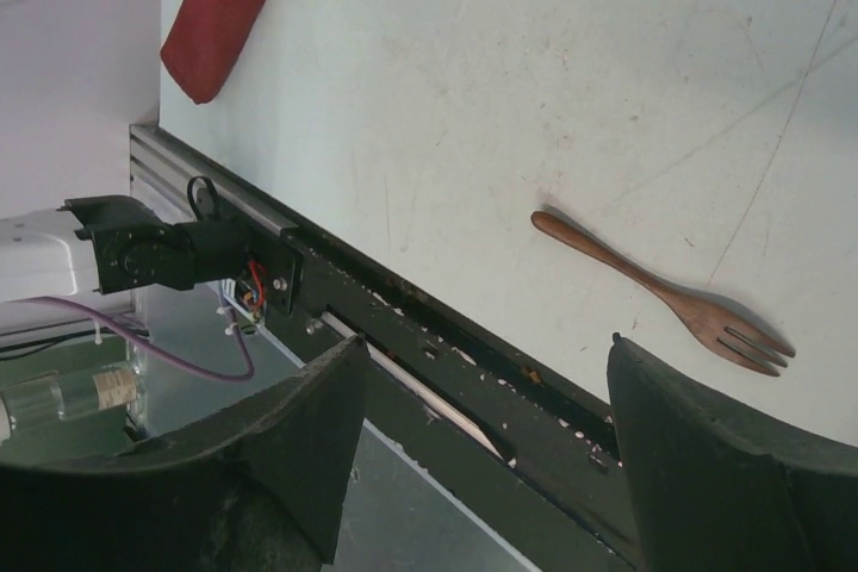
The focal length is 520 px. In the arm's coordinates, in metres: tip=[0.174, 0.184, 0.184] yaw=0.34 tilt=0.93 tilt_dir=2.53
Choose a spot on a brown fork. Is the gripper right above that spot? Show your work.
Brown fork: at (732, 339)
Spot straight below the gripper: (681, 272)
Error right in the image ~ 0.030 m
Error up in the image ~ -0.031 m
Image right, in the arm's axes = (cos(yaw), sin(yaw)) = (cos(0.34), sin(0.34)) = (0.943, 0.333)
Image up, in the arm's axes = (-sin(yaw), cos(yaw)) = (-0.333, 0.943)
Move = error right * image right + error up * image up = 0.030 * (0.943, 0.333) + (-0.031) * (-0.333, 0.943) = (0.039, -0.019) m
New position = tip + move = (0.174, 0.184) + (0.039, -0.019) = (0.213, 0.165) m
Length of the move = sqrt(0.039**2 + (-0.019)**2) = 0.043 m
Lined up (within 0.02 m)? 0.043 >= 0.02, so no
